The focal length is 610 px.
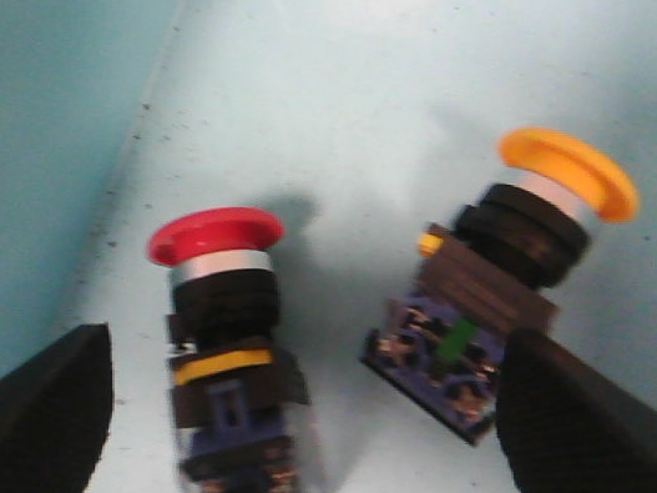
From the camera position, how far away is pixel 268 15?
0.230 meters

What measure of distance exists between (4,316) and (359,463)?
116mm

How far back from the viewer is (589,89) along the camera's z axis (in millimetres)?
212

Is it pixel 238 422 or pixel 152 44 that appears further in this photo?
pixel 152 44

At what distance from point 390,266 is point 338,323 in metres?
0.026

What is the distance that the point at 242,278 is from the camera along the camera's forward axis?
0.164m

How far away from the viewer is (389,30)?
225 millimetres

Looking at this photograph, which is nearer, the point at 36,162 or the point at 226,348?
the point at 226,348

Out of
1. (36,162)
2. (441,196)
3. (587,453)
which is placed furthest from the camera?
(441,196)

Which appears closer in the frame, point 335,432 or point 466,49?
point 335,432

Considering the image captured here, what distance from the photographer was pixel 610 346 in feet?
0.626

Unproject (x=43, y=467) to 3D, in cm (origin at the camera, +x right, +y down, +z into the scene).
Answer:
(-4.1, 3.2, 8.9)

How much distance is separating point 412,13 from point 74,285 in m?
0.154

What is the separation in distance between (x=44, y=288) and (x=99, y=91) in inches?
2.59

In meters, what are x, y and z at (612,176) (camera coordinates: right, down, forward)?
(0.071, -0.018, 0.157)

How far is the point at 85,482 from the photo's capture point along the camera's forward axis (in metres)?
0.106

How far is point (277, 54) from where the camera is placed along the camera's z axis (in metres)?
0.226

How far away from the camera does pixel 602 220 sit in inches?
6.63

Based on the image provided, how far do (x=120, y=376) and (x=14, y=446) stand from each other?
125 mm

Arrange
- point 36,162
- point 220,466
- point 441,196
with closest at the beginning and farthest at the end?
point 220,466 → point 36,162 → point 441,196

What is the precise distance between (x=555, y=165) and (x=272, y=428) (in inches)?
3.82

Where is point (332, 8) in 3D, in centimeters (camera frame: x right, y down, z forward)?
(0.1, -9.0, 22.9)

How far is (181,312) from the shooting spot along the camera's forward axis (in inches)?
6.37
